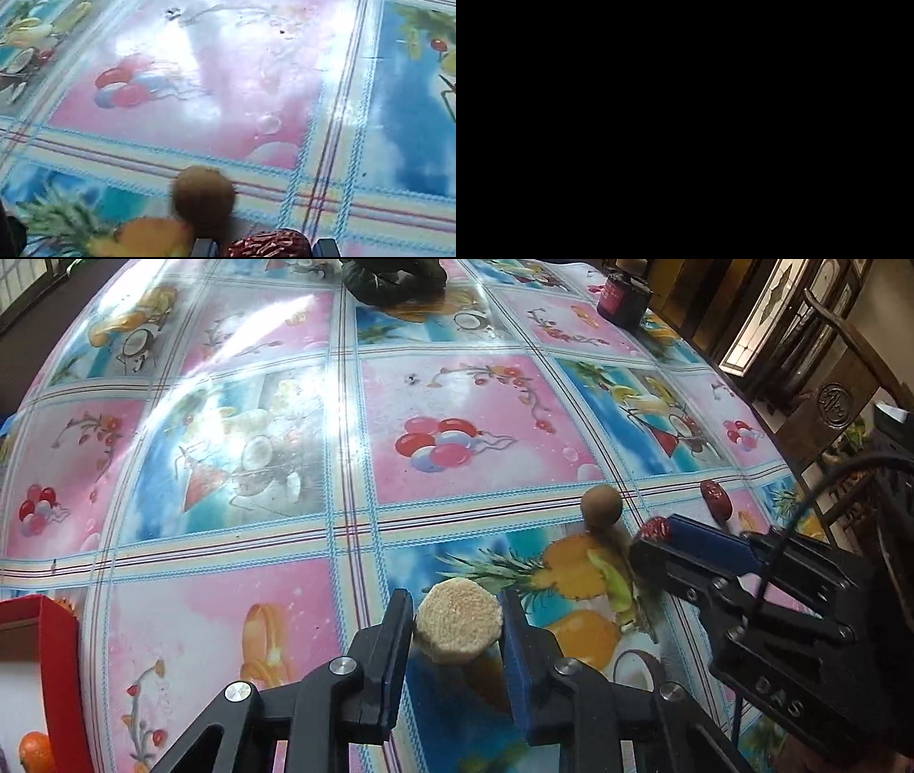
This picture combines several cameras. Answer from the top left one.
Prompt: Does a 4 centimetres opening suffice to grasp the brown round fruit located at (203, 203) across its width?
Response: Yes.

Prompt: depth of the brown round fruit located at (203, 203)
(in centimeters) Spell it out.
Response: Thirteen centimetres.

